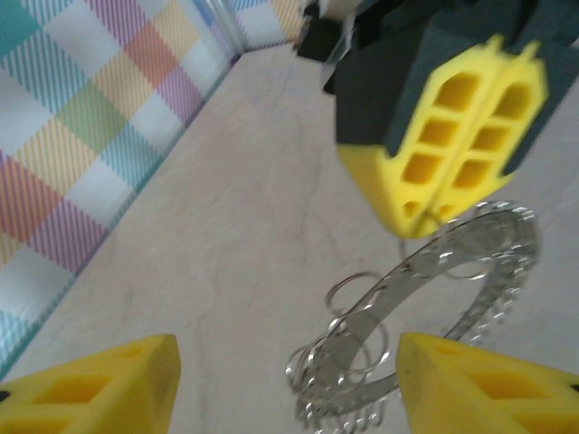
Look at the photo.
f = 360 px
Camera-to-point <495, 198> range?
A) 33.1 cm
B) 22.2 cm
A
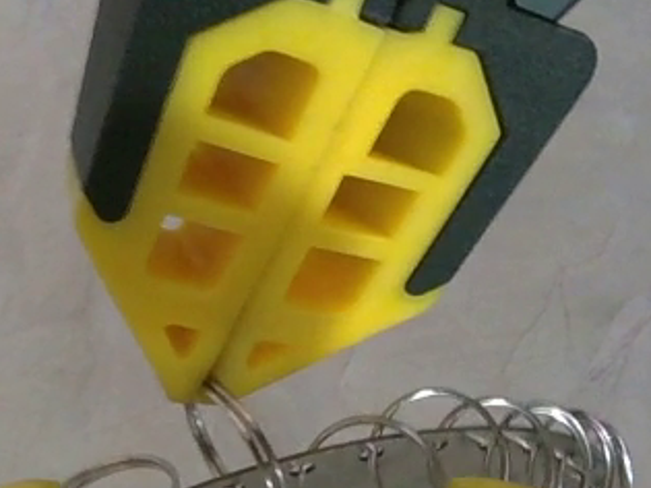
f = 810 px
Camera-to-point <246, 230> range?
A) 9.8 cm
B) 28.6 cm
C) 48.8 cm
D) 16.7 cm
A
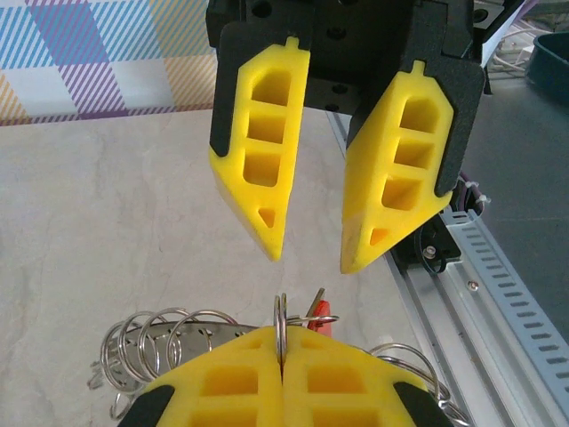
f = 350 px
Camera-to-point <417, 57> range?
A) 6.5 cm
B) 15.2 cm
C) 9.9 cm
C
